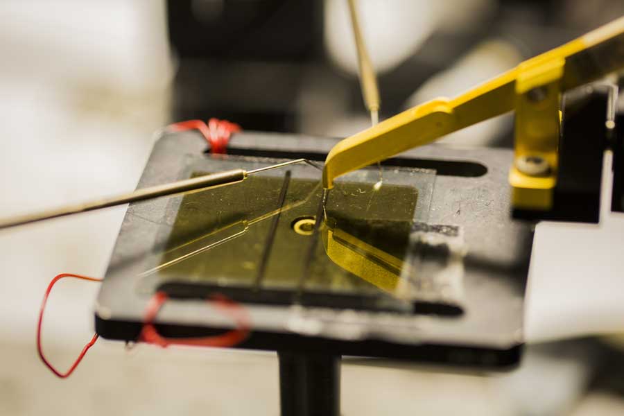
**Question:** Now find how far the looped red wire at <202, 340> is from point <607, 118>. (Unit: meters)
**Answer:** ~0.135 meters

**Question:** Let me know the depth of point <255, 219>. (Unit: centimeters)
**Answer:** Around 35.9 centimeters.

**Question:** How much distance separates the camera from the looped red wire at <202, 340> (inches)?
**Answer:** The looped red wire at <202, 340> sits about 12.9 inches away.

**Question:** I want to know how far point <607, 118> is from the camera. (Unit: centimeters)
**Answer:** Depth: 38.4 centimeters.

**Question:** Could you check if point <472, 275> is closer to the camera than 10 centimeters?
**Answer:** nope

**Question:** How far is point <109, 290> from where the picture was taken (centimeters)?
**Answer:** About 33.6 centimeters.

